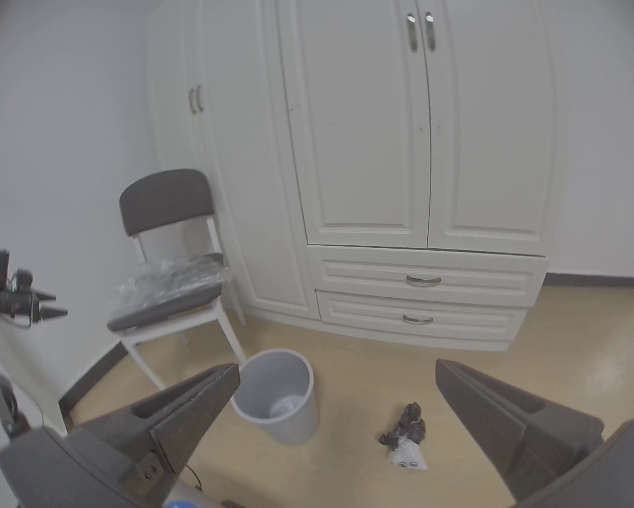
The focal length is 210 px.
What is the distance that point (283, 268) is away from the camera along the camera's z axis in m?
0.859

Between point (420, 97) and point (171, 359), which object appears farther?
point (171, 359)

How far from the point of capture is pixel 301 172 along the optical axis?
2.122 ft

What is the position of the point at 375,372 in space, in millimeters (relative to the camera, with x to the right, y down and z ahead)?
(214, 444, 713)

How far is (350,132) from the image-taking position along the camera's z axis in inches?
21.15

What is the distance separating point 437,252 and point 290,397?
0.681m

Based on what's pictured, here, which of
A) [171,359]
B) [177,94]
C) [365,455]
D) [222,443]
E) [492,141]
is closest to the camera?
[492,141]

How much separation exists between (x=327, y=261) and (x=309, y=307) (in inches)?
10.58

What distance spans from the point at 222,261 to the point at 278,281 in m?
0.244

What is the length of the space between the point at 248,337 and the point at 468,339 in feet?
3.207

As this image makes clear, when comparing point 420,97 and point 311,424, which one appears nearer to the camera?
point 420,97

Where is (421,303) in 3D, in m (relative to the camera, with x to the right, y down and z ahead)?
(0.360, 0.171, 0.675)

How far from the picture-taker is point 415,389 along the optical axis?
611mm

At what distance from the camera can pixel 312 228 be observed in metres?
0.721

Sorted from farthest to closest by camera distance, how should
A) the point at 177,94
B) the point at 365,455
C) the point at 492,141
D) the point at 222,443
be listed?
the point at 177,94, the point at 222,443, the point at 365,455, the point at 492,141

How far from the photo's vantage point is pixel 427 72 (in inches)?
15.23

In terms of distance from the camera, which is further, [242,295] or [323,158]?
[242,295]

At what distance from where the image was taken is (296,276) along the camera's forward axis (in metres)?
0.848

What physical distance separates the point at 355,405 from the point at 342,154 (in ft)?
2.595

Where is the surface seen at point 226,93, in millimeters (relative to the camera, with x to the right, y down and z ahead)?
(-326, -559, 616)

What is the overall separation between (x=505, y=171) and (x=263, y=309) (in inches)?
43.94

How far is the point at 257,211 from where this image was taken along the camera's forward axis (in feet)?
2.566

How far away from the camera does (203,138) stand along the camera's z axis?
73.4cm
